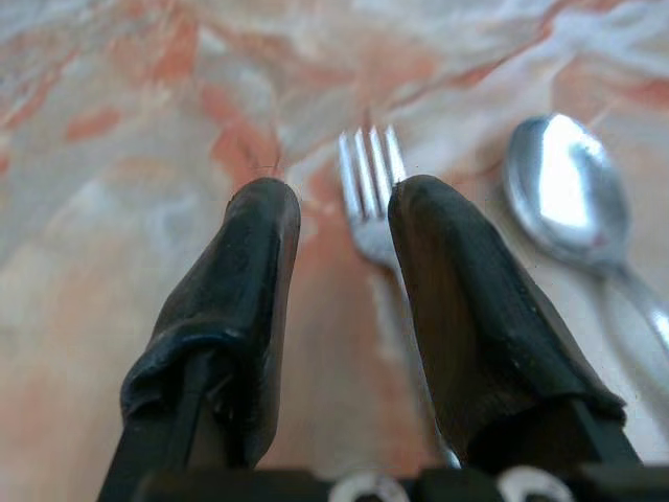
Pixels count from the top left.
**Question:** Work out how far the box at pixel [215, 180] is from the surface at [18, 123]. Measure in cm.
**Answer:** Not in frame.

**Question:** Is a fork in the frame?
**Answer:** Yes.

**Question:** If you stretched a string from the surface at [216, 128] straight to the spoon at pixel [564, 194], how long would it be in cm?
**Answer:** Approx. 14.3 cm.

